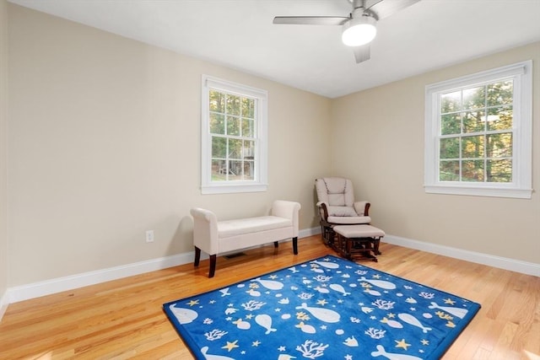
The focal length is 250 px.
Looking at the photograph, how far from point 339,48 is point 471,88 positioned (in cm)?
192

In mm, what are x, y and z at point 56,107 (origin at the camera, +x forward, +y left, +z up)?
(2305, 2004, 680)

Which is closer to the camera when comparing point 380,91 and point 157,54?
point 157,54

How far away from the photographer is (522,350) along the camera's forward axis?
1.55 m

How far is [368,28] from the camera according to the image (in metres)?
1.98

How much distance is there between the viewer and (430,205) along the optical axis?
11.7ft

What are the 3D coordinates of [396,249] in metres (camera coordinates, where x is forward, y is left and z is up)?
(3.67, -1.88, -1.03)

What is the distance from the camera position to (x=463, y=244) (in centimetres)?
325

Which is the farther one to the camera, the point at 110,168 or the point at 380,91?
the point at 380,91

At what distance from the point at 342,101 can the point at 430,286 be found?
3435mm

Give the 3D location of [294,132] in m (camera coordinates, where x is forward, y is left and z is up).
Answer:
(4.28, -0.43, 0.82)

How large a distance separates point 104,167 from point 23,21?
4.57 feet

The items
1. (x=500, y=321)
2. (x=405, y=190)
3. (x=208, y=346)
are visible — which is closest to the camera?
(x=208, y=346)

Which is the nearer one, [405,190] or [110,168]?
[110,168]

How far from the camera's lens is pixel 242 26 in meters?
2.48

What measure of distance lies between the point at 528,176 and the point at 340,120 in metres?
2.76

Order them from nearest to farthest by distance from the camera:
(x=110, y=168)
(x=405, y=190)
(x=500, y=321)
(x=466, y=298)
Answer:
(x=500, y=321) → (x=466, y=298) → (x=110, y=168) → (x=405, y=190)

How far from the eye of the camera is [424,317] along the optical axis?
1.89m

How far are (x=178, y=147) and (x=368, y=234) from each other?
104 inches

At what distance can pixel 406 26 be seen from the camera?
2453 millimetres

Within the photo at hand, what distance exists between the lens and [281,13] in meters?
2.29

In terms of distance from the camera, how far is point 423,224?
3635mm

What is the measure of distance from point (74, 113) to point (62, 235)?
1182mm
